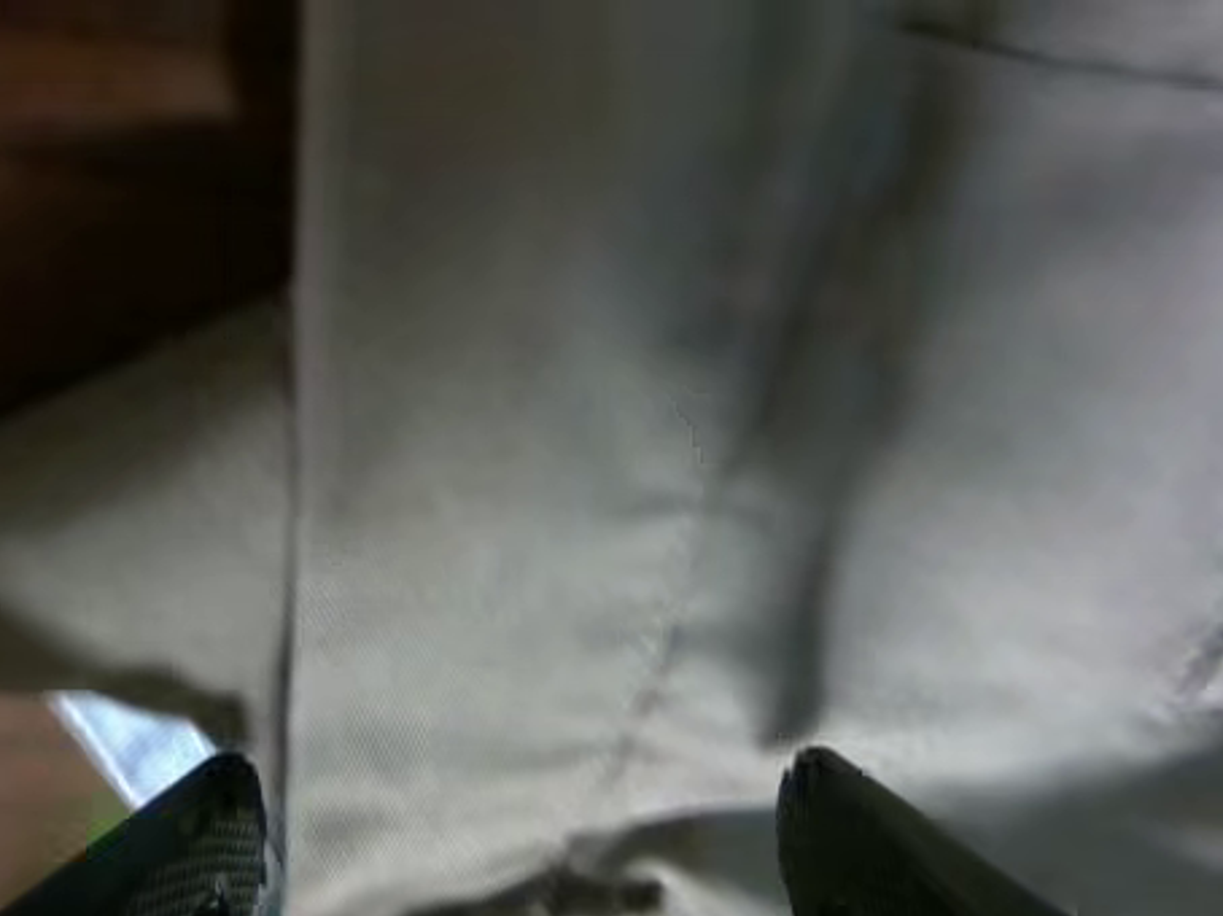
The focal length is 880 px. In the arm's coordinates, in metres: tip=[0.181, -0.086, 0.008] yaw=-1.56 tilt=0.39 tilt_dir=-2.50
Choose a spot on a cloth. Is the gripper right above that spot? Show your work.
Cloth: pixel (790, 416)
Where the gripper would land: (498, 733)
Gap right in the picture ≈ 0.030 m
Gap up in the picture ≈ 0.038 m
Picture right, in the arm's axes = (cos(yaw), sin(yaw)) = (cos(-1.56), sin(-1.56)) = (0.011, -1.000)
Picture up, in the arm's axes = (-sin(yaw), cos(yaw)) = (1.000, 0.011)
Move = gap right × picture right + gap up × picture up = 0.030 × (0.011, -1.000) + 0.038 × (1.000, 0.011) = (0.038, -0.030) m
New position = tip + move = (0.181, -0.086) + (0.038, -0.030) = (0.219, -0.116) m
Length of the move = √(0.038² + (-0.030)²) = 0.048 m
Lined up (within 0.02 m)? 0.048 ≥ 0.02, so no
